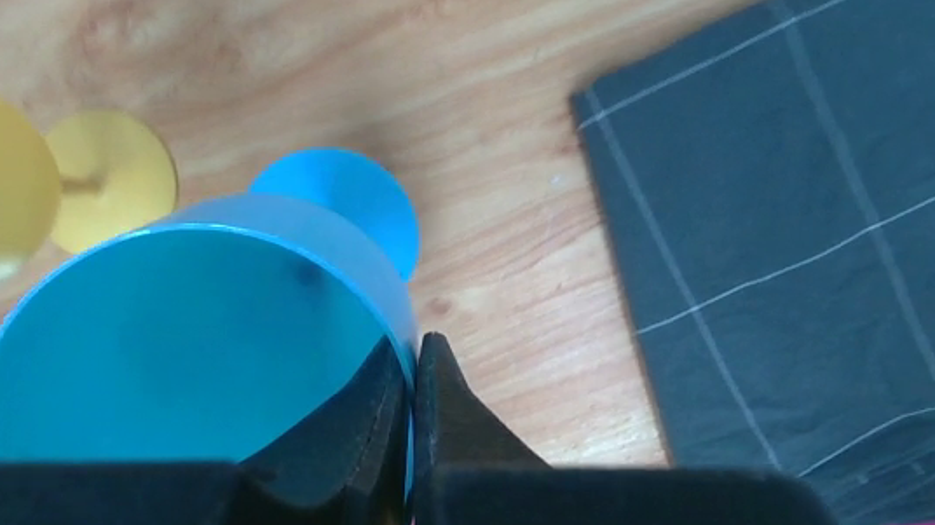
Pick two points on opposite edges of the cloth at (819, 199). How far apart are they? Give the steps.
True size ≈ 25.4 cm
Opposite edges: (763, 1), (911, 520)
Size in the image = sqrt((911 - 763)^2 + (520 - 1)^2) = 540 px
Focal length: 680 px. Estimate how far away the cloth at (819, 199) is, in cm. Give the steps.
Depth = focal length * true size / size in the image = 680 * 25.4 / 540 = 32.0 cm
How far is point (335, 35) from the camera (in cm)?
31.9
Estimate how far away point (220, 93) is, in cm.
32.4
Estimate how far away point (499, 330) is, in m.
0.34
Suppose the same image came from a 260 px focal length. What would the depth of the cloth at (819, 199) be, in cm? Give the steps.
Depth = focal length * true size / size in the image = 260 * 25.4 / 540 = 12.2 cm
